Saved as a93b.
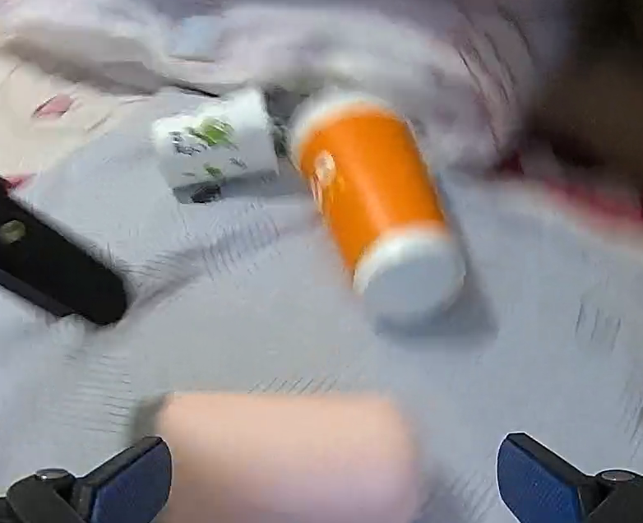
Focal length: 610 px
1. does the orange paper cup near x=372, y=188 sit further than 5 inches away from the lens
yep
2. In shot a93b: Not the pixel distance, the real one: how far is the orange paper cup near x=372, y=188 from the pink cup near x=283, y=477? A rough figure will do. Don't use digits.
seven inches
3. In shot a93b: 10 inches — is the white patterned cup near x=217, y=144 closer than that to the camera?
nope
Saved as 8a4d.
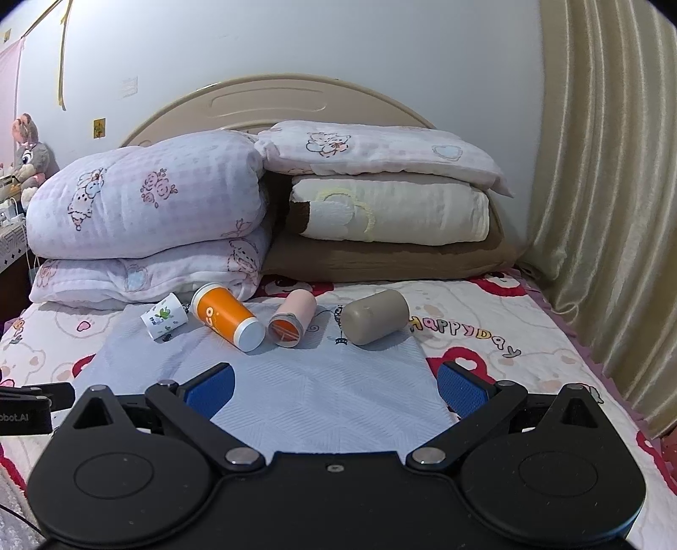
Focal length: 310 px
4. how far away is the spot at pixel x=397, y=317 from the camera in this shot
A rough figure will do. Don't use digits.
twenty-one inches
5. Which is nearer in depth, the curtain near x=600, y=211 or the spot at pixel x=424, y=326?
the spot at pixel x=424, y=326
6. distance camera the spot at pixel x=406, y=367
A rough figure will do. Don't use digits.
nineteen inches
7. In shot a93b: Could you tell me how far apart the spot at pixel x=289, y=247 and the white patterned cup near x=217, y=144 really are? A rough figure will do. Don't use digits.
four inches
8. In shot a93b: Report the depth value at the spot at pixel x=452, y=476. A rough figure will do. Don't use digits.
eleven inches
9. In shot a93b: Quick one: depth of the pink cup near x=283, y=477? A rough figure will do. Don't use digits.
eight inches
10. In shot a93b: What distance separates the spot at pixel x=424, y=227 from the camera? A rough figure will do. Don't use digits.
twelve inches
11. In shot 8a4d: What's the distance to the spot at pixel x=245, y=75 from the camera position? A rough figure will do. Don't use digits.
thirty-five inches
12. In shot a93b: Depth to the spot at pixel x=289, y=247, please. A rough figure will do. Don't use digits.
fifteen inches
